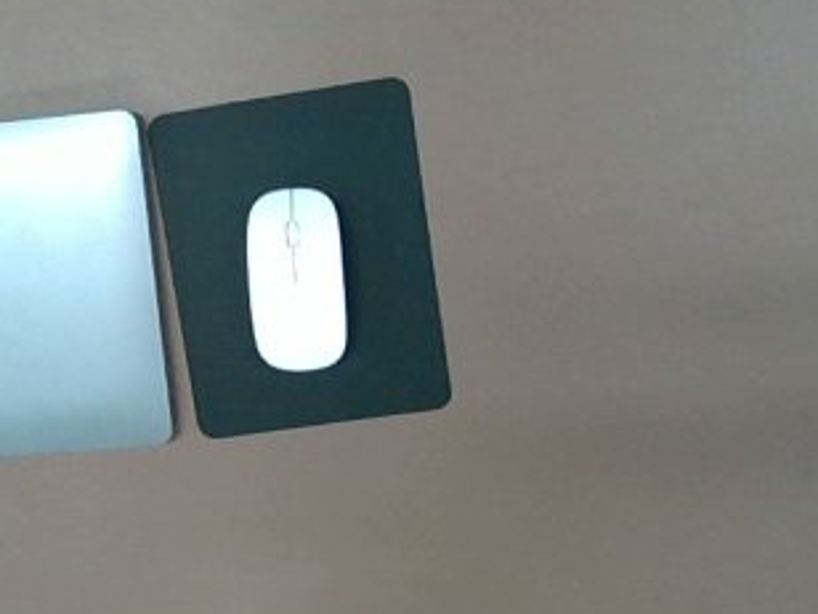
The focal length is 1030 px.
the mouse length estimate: 11.0cm.
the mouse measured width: 5.8cm.
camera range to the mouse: 62.6cm.
